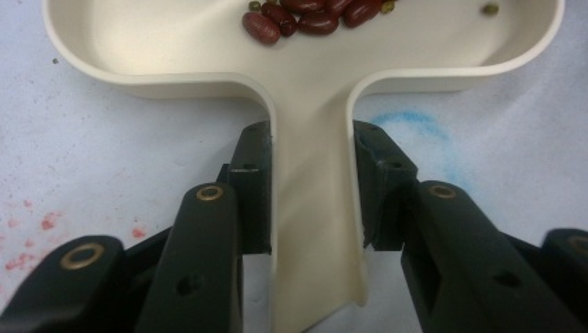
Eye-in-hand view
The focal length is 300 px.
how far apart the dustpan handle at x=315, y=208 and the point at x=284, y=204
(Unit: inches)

0.4 in

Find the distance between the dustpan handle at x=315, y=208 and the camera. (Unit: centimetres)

9.8 cm

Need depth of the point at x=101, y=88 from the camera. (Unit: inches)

4.6 in

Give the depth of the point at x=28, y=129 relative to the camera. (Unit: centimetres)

11.3 cm

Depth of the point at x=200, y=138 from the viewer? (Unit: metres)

0.113 m

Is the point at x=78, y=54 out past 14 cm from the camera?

no

